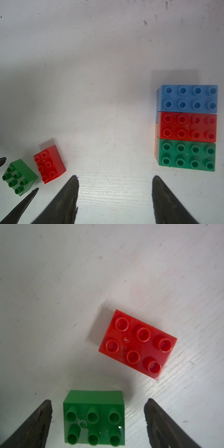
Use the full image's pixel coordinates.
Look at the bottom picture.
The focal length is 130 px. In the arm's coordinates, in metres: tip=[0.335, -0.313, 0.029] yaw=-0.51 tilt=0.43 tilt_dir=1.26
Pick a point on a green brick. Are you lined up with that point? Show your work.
Green brick: at (94, 418)
Where the gripper would land: (99, 405)
Error right in the image ≈ -0.004 m
Error up in the image ≈ -0.008 m
Image right, in the arm's axes = (cos(yaw), sin(yaw)) = (cos(-0.51), sin(-0.51)) = (0.873, -0.488)
Image up, in the arm's axes = (-sin(yaw), cos(yaw)) = (0.488, 0.873)
Move = error right × image right + error up × image up = -0.004 × (0.873, -0.488) + (-0.008) × (0.488, 0.873) = (-0.007, -0.005) m
New position = tip + move = (0.335, -0.313) + (-0.007, -0.005) = (0.328, -0.318) m
Length of the move = √((-0.007)² + (-0.005)²) = 0.009 m
Lined up (within 0.02 m)? 0.009 < 0.02, so yes
